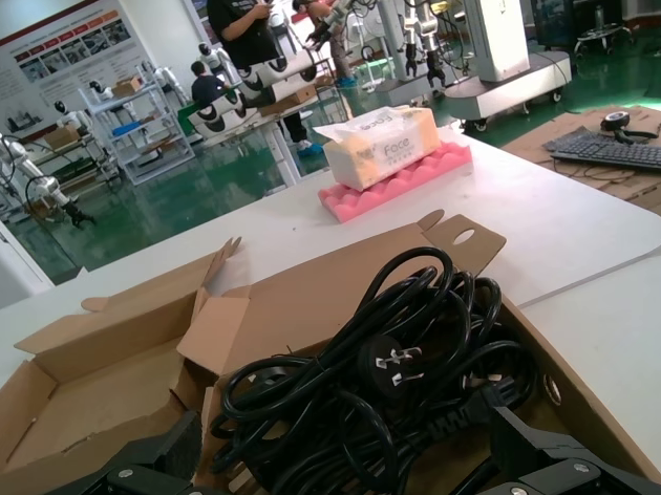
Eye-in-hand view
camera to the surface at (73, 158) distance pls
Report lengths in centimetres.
586.8 centimetres.
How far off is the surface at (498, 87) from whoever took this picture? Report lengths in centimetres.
213.4 centimetres.
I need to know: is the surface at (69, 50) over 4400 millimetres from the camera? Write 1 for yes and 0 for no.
1
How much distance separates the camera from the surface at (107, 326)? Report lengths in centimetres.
51.0 centimetres.
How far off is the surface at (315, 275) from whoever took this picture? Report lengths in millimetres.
485 millimetres.
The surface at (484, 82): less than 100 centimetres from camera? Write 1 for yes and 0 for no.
0
